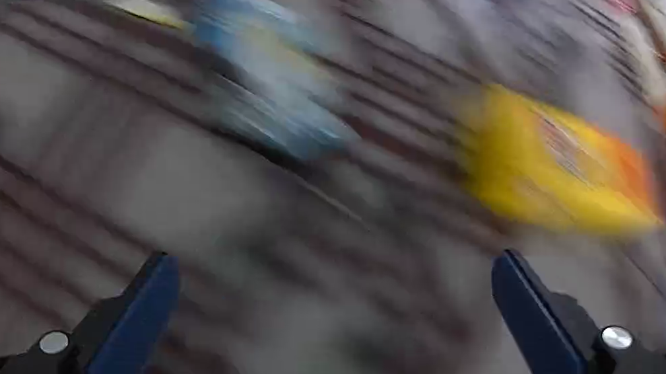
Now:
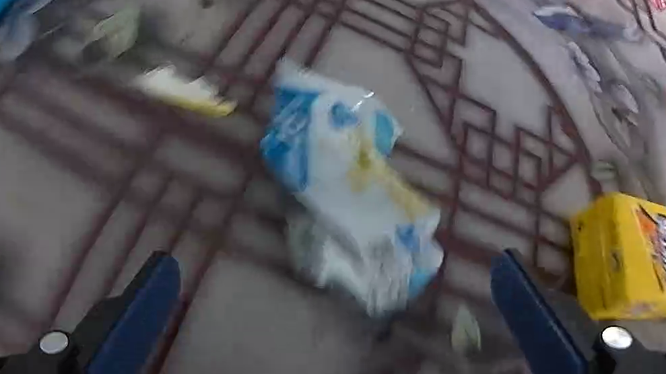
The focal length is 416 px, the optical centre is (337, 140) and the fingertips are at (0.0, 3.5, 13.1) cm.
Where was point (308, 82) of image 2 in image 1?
out of view
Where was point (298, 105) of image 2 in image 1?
[237, 14]
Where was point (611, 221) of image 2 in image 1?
[510, 122]
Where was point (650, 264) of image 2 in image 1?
[551, 160]
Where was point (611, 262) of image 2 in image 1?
[511, 156]
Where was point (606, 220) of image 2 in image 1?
[501, 118]
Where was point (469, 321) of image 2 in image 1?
[380, 194]
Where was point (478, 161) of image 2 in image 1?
[392, 76]
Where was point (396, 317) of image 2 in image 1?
[312, 179]
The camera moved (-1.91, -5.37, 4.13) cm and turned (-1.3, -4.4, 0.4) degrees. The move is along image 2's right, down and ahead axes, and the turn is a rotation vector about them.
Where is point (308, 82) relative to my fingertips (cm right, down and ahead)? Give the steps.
Match in image 1: out of view, so can't triangulate
Depth by eye ≈ 15.4 cm
Right of the camera = (x - centre x) × depth / focal length = (308 - 337) × 15.4 / 416 = -1.1 cm
Down from the camera = (y - centre y) × depth / focal length = (82 - 140) × 15.4 / 416 = -2.1 cm
Offset = (right, down, depth) - fingertips = (-1.1, -2.1, 15.4) - (0.0, 3.5, 13.1) = (-1.1, -5.6, 2.3) cm
Between the fingers? no
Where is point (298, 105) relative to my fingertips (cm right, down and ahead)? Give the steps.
Match in image 1: (237, 14)
Lens distortion: too large to triangulate
Depth by eye ≈ 14.4 cm
Right of the camera = (x - centre x) × depth / focal length = (298 - 337) × 14.4 / 416 = -1.4 cm
Down from the camera = (y - centre y) × depth / focal length = (105 - 140) × 14.4 / 416 = -1.2 cm
Offset = (right, down, depth) - fingertips = (-1.4, -1.2, 14.4) - (0.0, 3.5, 13.1) = (-1.4, -4.7, 1.3) cm
Between the fingers? no
